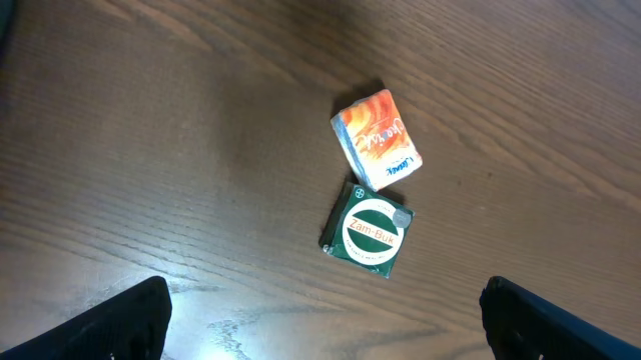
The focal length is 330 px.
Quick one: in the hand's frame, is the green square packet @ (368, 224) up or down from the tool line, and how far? Shift 0.078 metres down.
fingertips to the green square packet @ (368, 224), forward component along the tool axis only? It's 0.155 metres.
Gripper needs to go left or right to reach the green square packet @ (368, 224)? Right!
